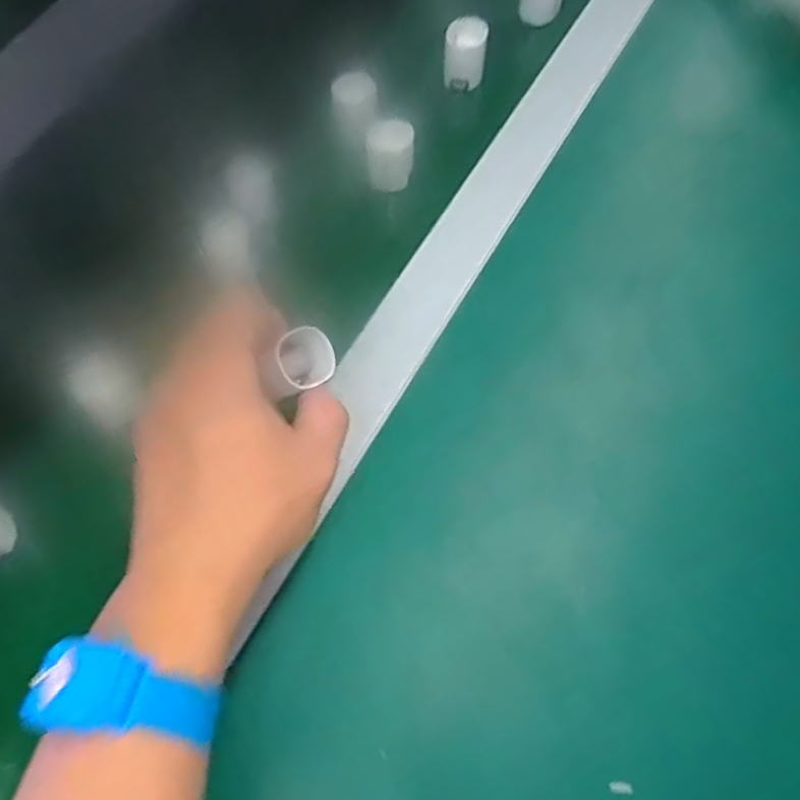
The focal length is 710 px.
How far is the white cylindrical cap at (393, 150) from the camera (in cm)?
46.4
